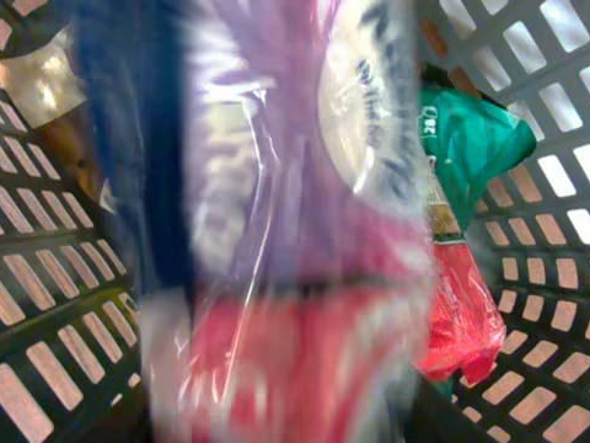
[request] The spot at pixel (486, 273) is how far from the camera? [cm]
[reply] ~32.0 centimeters
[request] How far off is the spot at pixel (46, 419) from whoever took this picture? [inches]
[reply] ~4.8 inches
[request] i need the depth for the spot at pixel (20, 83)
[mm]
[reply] ~250 millimeters
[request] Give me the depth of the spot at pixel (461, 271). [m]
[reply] ~0.176 meters
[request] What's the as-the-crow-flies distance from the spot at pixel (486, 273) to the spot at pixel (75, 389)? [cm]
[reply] ~29.3 centimeters
